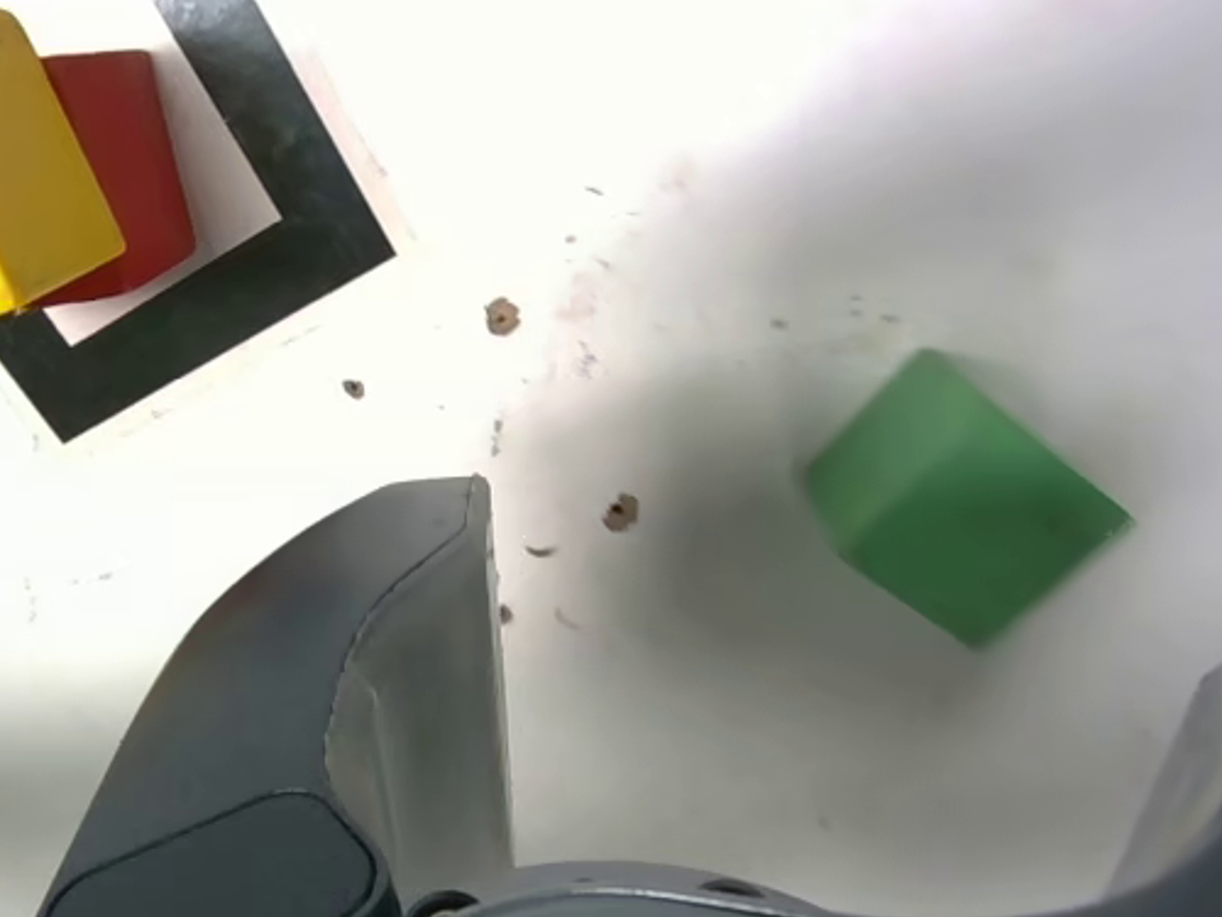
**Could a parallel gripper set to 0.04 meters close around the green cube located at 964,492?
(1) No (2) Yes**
1

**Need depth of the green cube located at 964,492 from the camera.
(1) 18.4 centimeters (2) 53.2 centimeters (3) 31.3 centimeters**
1

